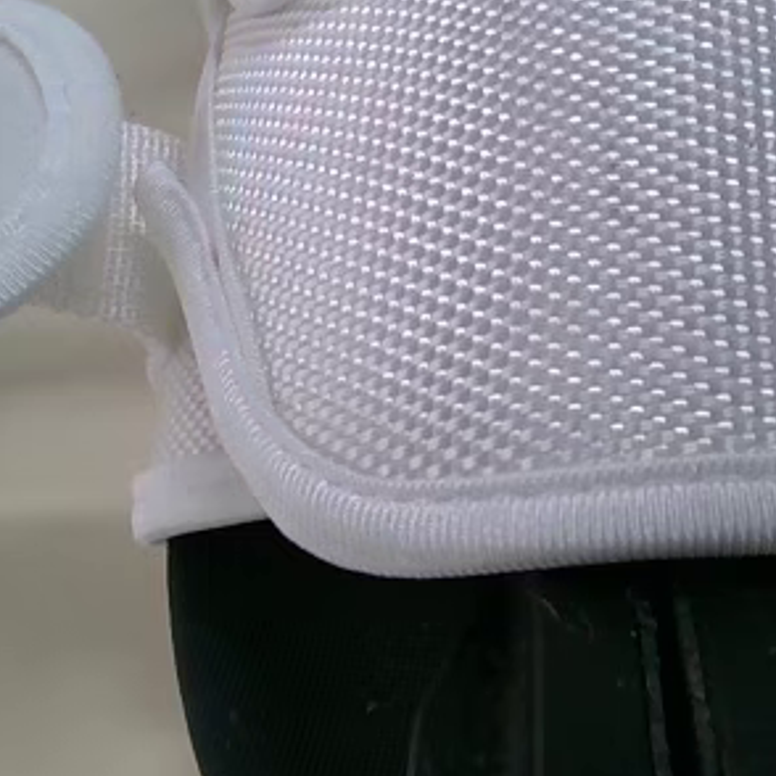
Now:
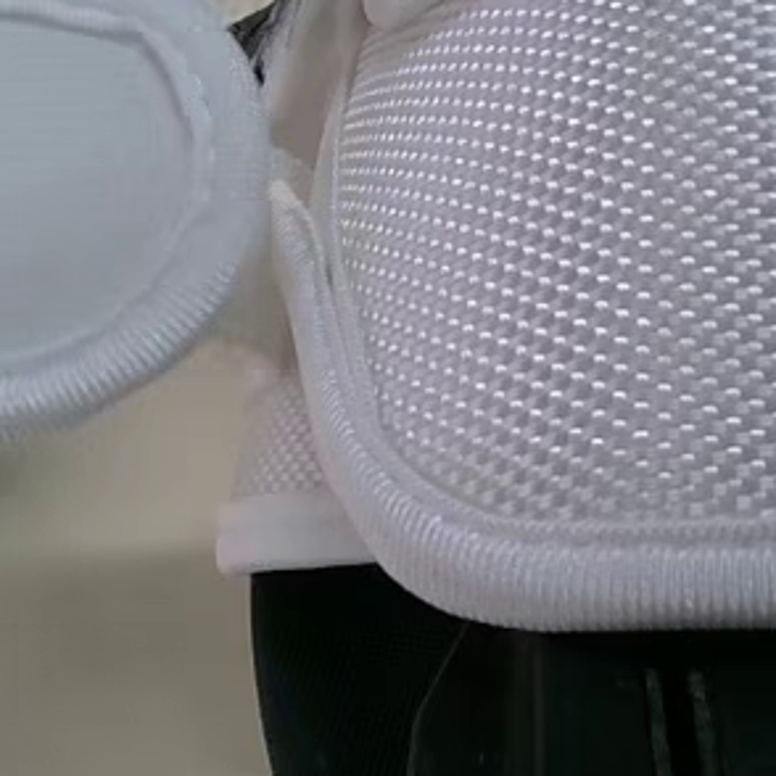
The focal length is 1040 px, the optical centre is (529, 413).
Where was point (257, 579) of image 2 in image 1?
[171, 543]
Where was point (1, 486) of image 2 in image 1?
out of view
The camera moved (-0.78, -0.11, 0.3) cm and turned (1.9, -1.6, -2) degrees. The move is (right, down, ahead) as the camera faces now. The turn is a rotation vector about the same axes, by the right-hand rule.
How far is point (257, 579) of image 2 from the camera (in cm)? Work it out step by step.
In image 1: (171, 543)
Lens distortion: small
With the camera's turn undone = (171, 543) rotated by (-1.9, 1.6, 2) degrees = (197, 565)
Disparity in x = 197 - 257 = -60 px
Pixels from centre = 197 - 529 = -332 px
Depth = (focal length * move right - pixels from centre * move ahead) / disparity = (1040 * (-0.78) - (-332) * 0.3) / (-60) = (-811.2 - (-99.6)) / (-60) = -711.6 / (-60) = 11.9 cm
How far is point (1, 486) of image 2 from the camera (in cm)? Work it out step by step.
In image 1: out of view, so can't triangulate
Depth by eye: about 14.9 cm
